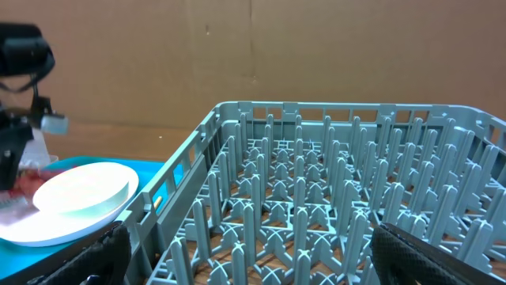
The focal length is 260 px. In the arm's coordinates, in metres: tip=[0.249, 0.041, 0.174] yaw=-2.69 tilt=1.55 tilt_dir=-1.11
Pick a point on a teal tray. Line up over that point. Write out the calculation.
Teal tray: pixel (18, 256)
Where the gripper would land: below the image
Gap right in the image: about -0.290 m
Gap up in the image: about 0.145 m
Image right, in the arm's axes = (cos(yaw), sin(yaw)) = (cos(-2.69), sin(-2.69)) = (-0.900, -0.436)
Image up, in the arm's axes = (-sin(yaw), cos(yaw)) = (0.436, -0.900)
Move = gap right * image right + gap up * image up = -0.290 * (-0.900, -0.436) + 0.145 * (0.436, -0.900) = (0.324, -0.004) m
Goal = tip + move = (0.249, 0.041) + (0.324, -0.004) = (0.573, 0.037) m
Distance to move = sqrt(0.324^2 + (-0.004)^2) = 0.324 m
Lined up to begin with (within 0.02 m)? 0.324 >= 0.02, so no
